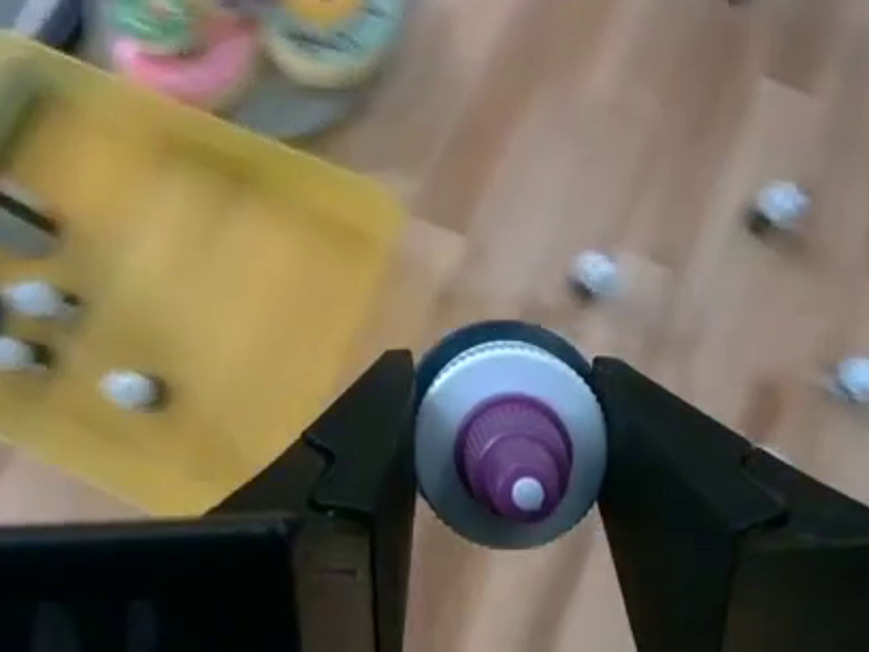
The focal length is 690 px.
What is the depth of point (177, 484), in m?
0.371
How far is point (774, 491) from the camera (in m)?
0.065
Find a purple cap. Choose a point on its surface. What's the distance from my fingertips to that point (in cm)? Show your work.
Where the fingertips would meet: pixel (525, 395), depth: about 11.0 cm
Purple cap: pixel (514, 450), depth: about 8.3 cm
Ahead = object depth - fingertip depth = 8.3 - 11.0 = -2.7 cm
Right of the fingertips: about -0.4 cm
Down from the fingertips: about 0.2 cm
Distance = sqrt(ahead^2 + right^2 + down^2) = sqrt((-2.7)^2 + (-0.4)^2 + 0.2^2) = 2.7 cm
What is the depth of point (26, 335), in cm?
39.0
